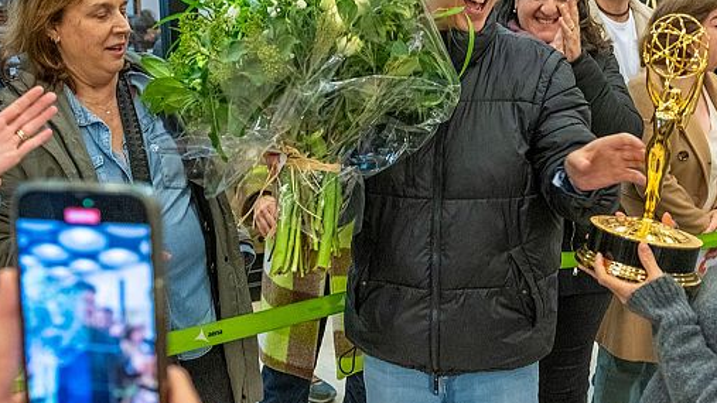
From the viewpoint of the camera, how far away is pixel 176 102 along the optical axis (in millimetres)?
1679

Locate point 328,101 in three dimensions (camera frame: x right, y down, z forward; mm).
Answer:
(-55, -189, 1520)

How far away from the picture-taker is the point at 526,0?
89.9 inches

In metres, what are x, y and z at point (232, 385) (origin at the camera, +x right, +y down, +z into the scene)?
(-0.31, 0.46, 2.06)

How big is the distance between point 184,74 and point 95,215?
885 mm

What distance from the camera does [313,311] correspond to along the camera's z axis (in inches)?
79.9

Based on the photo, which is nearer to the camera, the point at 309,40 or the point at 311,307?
the point at 309,40

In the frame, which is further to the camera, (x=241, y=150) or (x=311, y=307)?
(x=311, y=307)

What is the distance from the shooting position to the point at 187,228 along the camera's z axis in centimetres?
190

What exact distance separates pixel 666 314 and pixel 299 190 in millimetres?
723

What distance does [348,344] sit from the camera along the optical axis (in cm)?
253

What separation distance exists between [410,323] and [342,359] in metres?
0.73

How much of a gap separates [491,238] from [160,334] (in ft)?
3.47

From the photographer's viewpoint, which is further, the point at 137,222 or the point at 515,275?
the point at 515,275

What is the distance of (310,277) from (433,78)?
4.22 ft

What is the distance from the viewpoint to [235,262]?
201cm

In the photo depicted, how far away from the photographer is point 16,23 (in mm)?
1943

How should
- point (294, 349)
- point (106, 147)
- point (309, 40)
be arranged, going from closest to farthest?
1. point (309, 40)
2. point (106, 147)
3. point (294, 349)

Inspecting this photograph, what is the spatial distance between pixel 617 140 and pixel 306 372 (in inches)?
61.9

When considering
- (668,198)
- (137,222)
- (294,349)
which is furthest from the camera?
(294,349)

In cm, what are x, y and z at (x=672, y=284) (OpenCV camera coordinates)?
(58, 15, 146)

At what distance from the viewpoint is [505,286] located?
1.70 meters

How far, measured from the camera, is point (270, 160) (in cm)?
159
